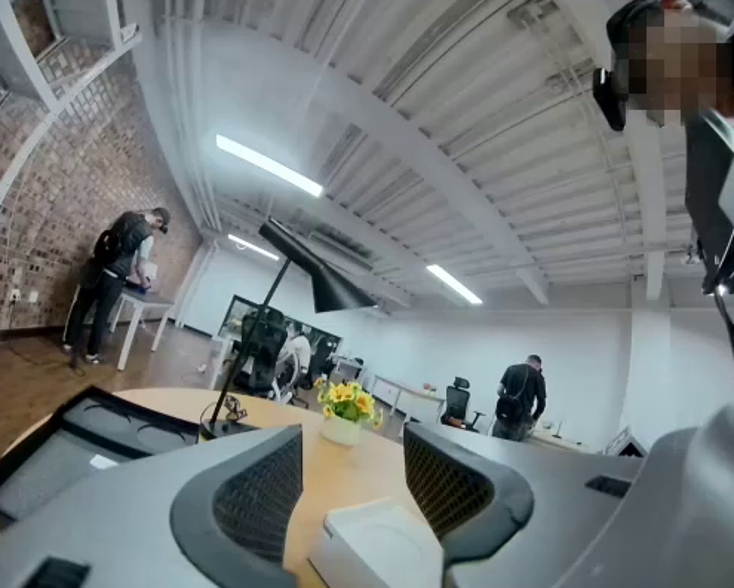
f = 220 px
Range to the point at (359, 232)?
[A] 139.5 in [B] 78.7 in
A

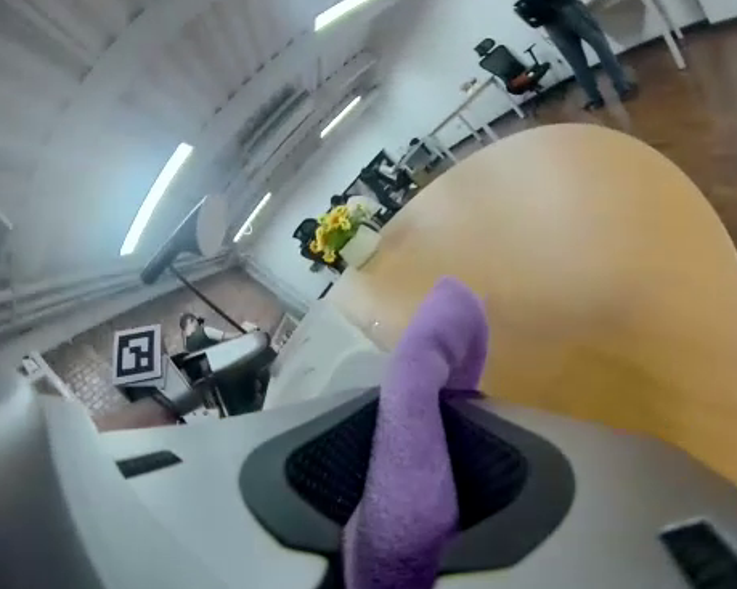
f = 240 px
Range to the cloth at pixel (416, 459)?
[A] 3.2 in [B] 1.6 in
A

